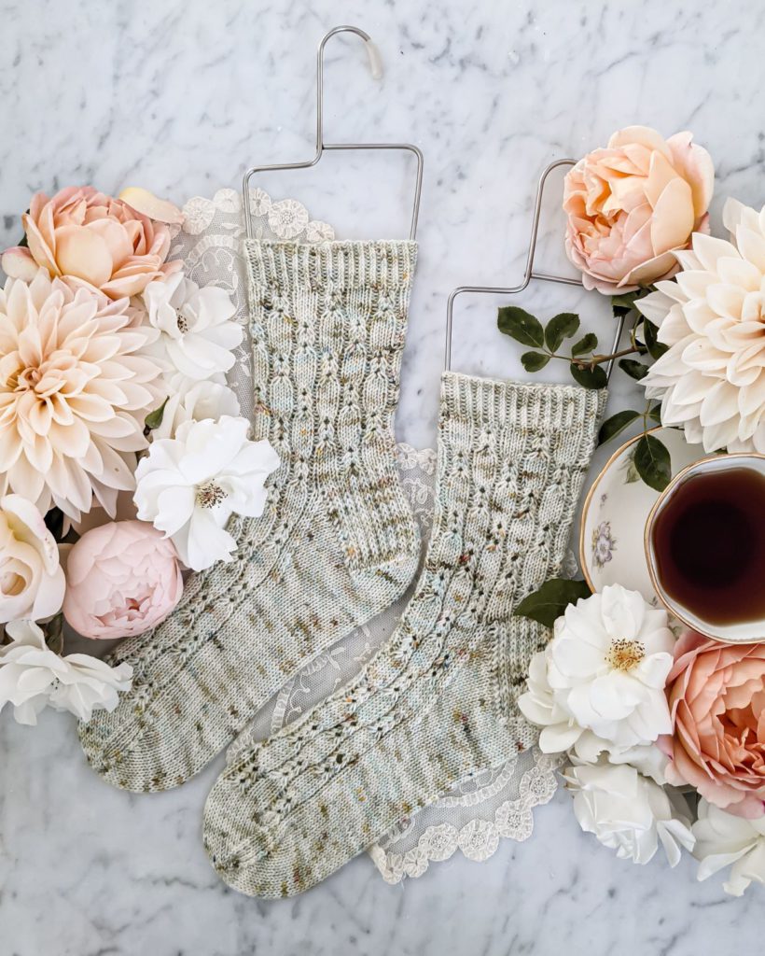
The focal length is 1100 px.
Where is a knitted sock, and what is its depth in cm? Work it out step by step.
Location: (302, 521)
Endpoints: (164, 789), (394, 242)
Size in the image = sqrt((394 - 164)**2 + (789 - 242)**2) = 593 px
True size ~ 31.8 cm
Distance from the camera = focal length * true size / size in the image = 1100 * 31.8 / 593 = 59.0 cm
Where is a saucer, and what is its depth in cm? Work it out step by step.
Location: (625, 517)
Endpoints: (598, 590), (659, 428)
Size in the image = sqrt((659 - 598)**2 + (590 - 428)**2) = 173 px
True size ~ 9.0 cm
Distance from the camera = focal length * true size / size in the image = 1100 * 9.0 / 173 = 57.2 cm
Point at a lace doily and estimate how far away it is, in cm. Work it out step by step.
Location: (351, 653)
Endpoints: (216, 194), (470, 859)
Size in the image = sqrt((470 - 216)**2 + (859 - 194)**2) = 712 px
True size ~ 38.5 cm
Distance from the camera = focal length * true size / size in the image = 1100 * 38.5 / 712 = 59.5 cm
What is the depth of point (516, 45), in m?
0.597
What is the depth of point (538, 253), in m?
0.601
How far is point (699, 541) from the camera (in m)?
0.540
